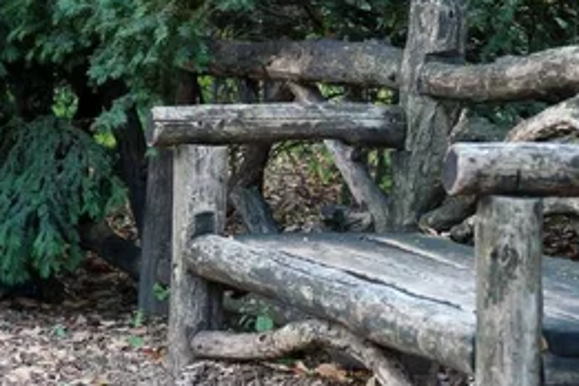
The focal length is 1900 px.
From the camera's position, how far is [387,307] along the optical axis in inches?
217

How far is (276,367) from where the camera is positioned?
735cm

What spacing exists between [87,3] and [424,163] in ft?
6.39

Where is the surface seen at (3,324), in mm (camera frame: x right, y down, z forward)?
(-1317, 607, 8874)

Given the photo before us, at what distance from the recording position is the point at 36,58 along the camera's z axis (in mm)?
9283

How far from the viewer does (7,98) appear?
946 centimetres

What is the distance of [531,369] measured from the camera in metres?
4.86

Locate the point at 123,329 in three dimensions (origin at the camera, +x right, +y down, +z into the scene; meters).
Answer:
(-0.77, 0.63, 8.87)

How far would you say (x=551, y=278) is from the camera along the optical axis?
5.77 m

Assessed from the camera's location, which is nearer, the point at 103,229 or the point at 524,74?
the point at 524,74

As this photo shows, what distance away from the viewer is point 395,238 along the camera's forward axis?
6877mm

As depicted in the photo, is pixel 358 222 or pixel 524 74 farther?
pixel 358 222

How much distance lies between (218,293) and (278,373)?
0.46 meters

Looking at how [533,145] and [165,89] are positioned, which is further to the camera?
[165,89]

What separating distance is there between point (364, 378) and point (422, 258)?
2.44 feet

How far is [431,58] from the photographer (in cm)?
700

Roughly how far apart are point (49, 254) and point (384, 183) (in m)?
1.64

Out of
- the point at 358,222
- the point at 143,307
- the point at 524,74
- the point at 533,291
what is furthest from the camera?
the point at 143,307

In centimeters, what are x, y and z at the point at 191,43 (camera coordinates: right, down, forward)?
(-42, -64, 819)

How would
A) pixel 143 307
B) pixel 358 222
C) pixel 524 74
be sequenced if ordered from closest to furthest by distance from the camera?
pixel 524 74 < pixel 358 222 < pixel 143 307

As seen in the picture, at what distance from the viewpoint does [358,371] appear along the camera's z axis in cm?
695

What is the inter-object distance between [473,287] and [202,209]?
204cm

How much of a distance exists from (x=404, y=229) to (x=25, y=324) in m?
2.42
